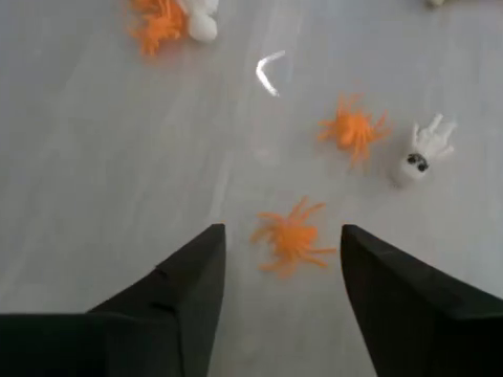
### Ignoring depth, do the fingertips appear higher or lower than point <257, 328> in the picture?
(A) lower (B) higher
B

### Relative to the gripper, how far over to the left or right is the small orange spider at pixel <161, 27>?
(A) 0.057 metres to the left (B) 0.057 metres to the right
A

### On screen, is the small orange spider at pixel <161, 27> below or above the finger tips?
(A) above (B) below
A

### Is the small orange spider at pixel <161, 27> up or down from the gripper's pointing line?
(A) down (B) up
B

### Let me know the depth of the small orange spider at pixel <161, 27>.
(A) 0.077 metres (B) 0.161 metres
B

